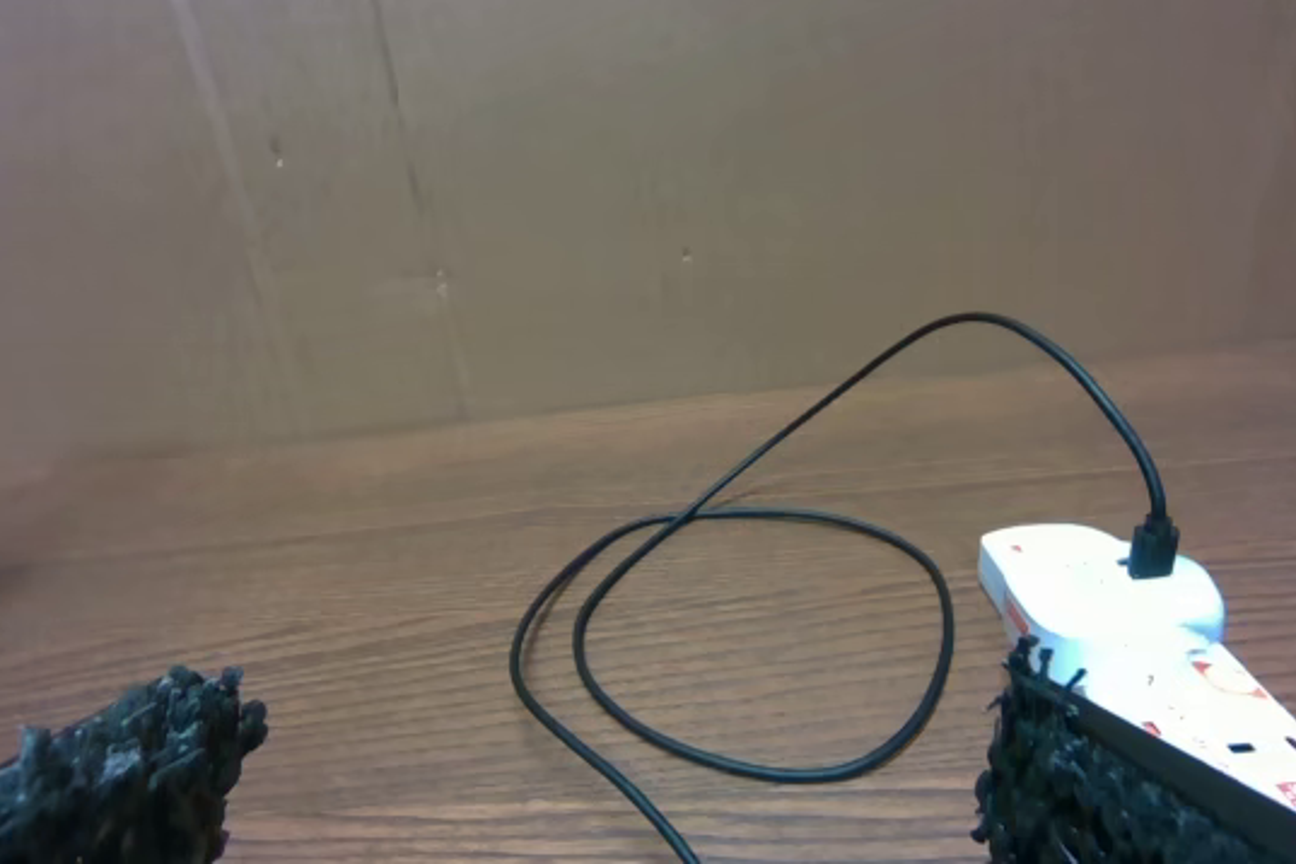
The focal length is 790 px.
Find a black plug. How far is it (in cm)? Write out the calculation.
Location: (1152, 551)
Edge pixels: (1149, 577), (1159, 515)
Span in the image = √((1159 - 1149)² + (577 - 515)²) = 63 px
Actual span ≈ 2.4 cm
Depth = focal length × actual span / span in the image = 790 × 2.4 / 63 = 30.1 cm
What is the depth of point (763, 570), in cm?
41.2
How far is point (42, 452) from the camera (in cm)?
69.2
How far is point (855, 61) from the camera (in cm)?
52.3
